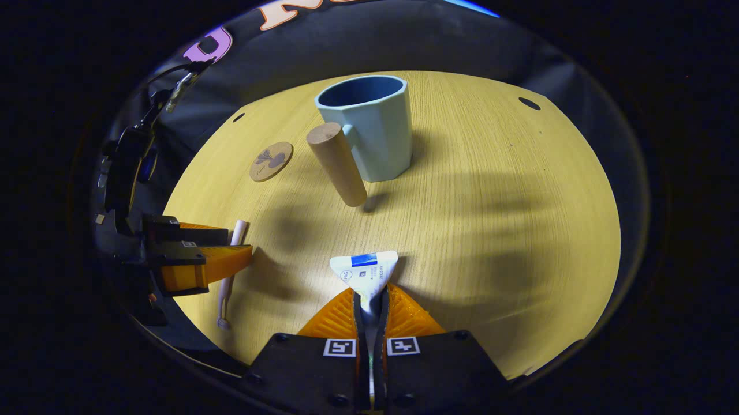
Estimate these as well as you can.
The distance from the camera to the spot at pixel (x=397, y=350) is 58 mm.
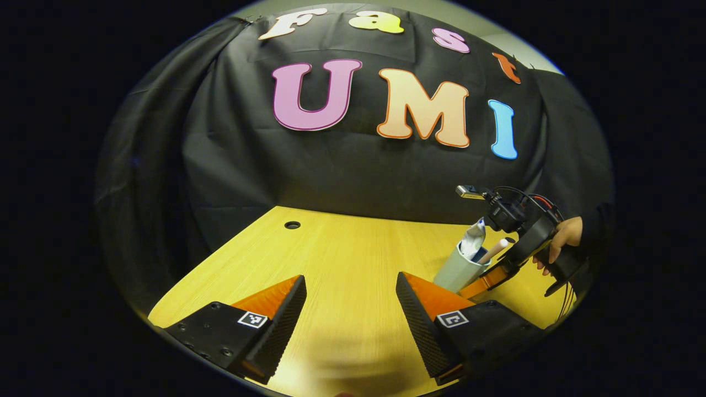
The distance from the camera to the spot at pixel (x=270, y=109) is 495 mm.
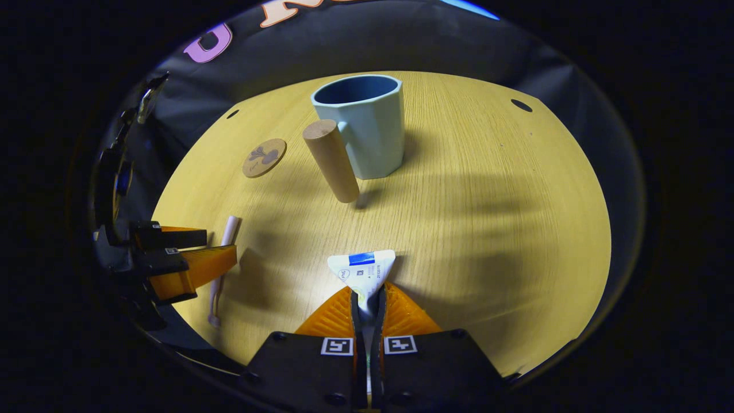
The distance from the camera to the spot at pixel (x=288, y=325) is 132 mm.
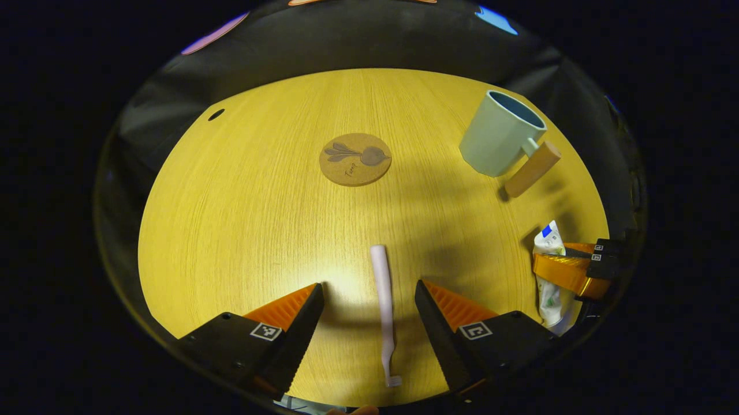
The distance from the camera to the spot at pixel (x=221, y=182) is 191 mm.
